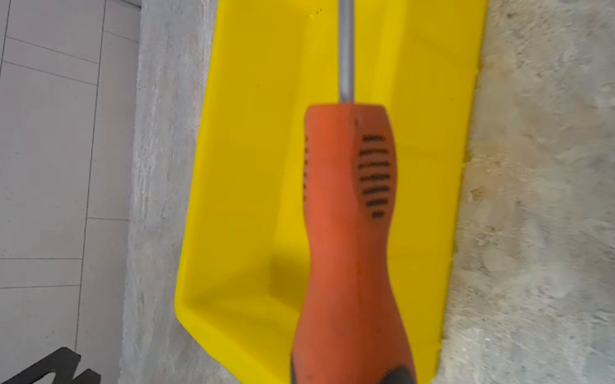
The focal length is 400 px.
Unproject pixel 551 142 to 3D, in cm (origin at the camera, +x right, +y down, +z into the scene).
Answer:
(11.4, -2.1, 17.0)

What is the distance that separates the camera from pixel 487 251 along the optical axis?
7.53 inches

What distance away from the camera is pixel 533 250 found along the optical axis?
17.3 cm

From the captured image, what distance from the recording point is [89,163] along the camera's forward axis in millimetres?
710

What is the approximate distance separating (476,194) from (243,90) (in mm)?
190

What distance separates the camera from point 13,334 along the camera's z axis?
2.040ft

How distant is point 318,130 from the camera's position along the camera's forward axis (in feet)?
0.233

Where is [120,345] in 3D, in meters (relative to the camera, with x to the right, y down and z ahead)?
(-0.293, 0.231, 0.695)

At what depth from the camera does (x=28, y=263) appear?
0.645 meters

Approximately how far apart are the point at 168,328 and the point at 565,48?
1.629ft

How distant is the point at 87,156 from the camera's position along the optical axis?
710 millimetres

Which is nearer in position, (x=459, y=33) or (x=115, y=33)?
(x=459, y=33)

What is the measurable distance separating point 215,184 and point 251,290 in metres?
0.084

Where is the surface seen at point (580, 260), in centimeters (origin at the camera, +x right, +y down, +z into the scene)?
(11.8, 2.8, 15.7)

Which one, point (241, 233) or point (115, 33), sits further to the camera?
point (115, 33)

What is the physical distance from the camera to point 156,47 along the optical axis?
676mm

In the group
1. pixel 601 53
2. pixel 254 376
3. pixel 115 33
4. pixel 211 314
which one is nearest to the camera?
pixel 601 53

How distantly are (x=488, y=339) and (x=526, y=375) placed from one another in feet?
0.071

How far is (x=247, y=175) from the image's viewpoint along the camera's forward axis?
319mm

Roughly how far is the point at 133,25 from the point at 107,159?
9.40 inches

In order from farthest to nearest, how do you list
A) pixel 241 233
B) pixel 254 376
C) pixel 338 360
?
pixel 241 233 → pixel 254 376 → pixel 338 360

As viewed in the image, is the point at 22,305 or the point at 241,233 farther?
the point at 22,305

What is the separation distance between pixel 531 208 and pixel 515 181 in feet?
0.047
